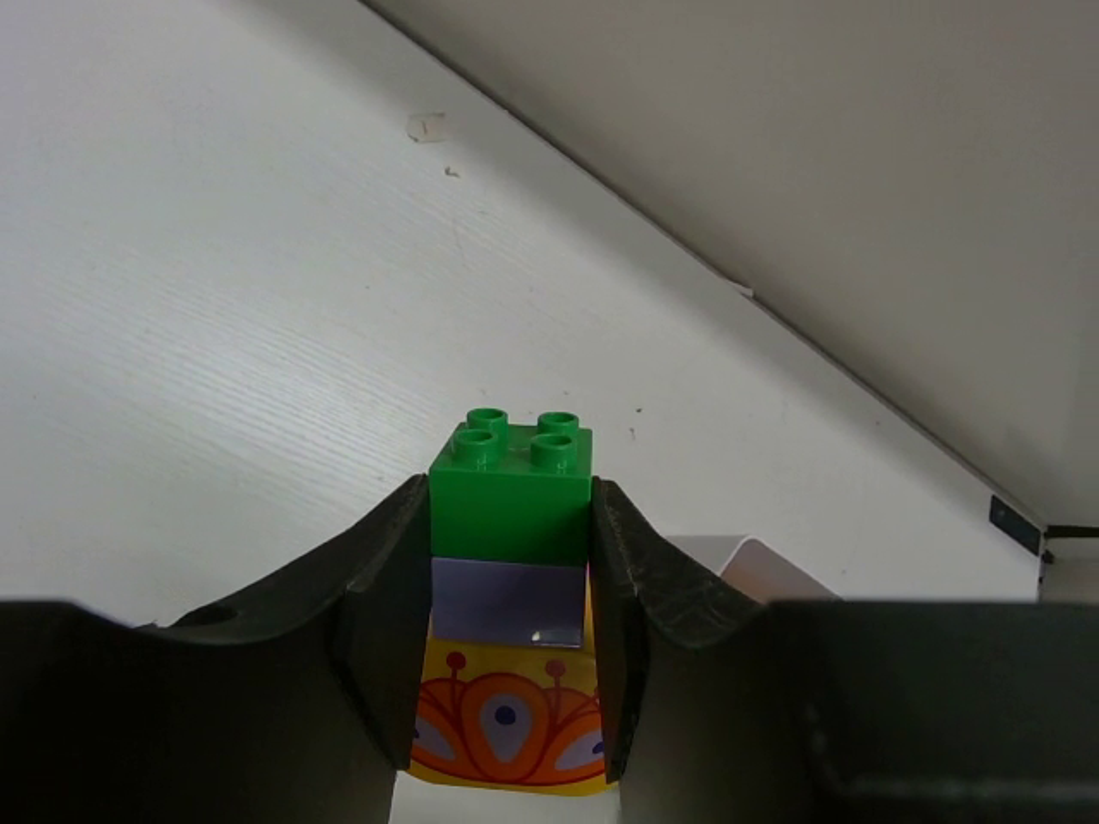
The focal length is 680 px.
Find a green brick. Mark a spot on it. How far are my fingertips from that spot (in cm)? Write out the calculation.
Where the fingertips would meet: at (512, 494), depth ≈ 14.9 cm
Green brick: at (509, 484), depth ≈ 13.1 cm
Forward = object depth − fingertip depth = 13.1 − 14.9 = -1.8 cm
Right of the fingertips ≈ 0.0 cm
Down from the fingertips ≈ -0.4 cm
Straight-line distance = √(forward² + right² + down²) = √((-1.8)² + 0.0² + (-0.4)²) = 1.8 cm
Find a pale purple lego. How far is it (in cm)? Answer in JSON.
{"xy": [486, 601], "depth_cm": 13.8}
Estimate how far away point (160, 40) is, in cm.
39.3
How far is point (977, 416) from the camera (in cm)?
65.9
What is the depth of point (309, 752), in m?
0.069
